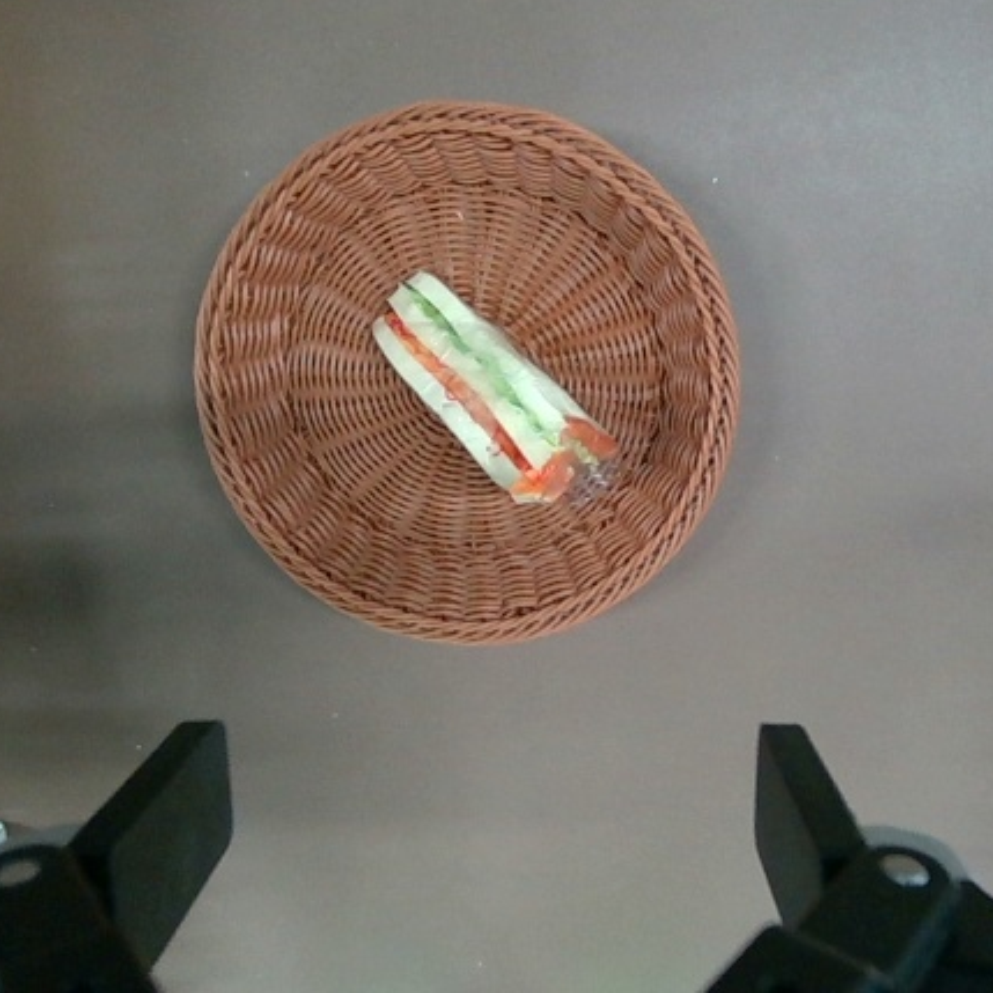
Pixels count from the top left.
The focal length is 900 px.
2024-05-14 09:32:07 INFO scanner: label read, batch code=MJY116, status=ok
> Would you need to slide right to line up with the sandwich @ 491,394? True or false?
false
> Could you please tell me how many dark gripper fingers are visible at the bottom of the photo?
There are two dark gripper fingers.
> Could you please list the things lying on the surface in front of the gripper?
There is a round wicker basket with a wrapped sandwich in it.
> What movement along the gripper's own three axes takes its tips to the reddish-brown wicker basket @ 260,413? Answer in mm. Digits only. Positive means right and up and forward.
[-161, 14, 359]
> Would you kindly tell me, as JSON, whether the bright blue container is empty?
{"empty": false, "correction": "The container is reddish-brown, not bright blue."}
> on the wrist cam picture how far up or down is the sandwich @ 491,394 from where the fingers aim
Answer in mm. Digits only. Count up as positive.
33
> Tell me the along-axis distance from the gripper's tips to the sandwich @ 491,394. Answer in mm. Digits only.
281
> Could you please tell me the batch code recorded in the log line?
Batch code MJY116
